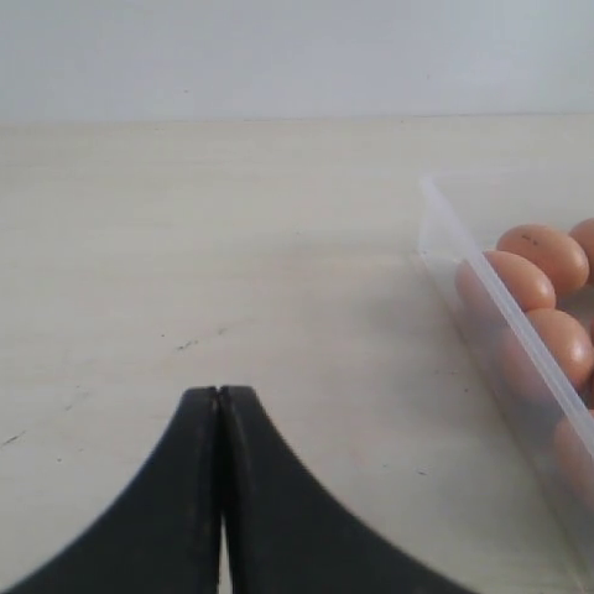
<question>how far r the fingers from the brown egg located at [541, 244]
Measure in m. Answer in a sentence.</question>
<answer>The gap from the gripper tips to the brown egg located at [541, 244] is around 0.331 m.</answer>
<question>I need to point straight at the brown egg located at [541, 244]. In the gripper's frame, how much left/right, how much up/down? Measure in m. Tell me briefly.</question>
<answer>Shift 0.201 m to the right and 0.046 m down.</answer>
